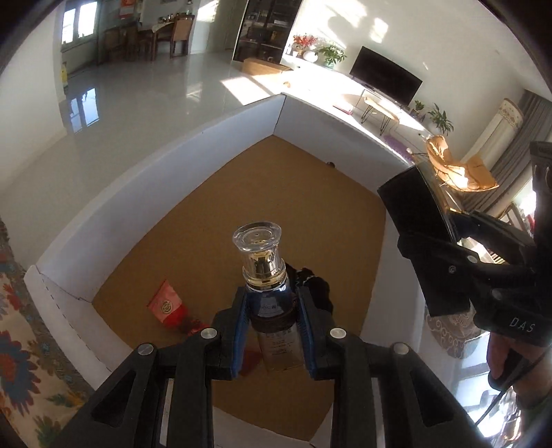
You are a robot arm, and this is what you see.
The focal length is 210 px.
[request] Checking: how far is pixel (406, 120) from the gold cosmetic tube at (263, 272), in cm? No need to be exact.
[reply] 307 cm
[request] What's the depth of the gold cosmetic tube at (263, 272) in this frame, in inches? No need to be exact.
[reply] 4 in
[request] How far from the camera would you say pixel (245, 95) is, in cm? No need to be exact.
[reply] 179 cm
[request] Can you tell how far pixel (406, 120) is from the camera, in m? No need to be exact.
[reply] 2.04 m
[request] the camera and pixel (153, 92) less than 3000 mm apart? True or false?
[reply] true
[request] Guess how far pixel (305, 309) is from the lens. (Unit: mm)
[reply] 98 mm
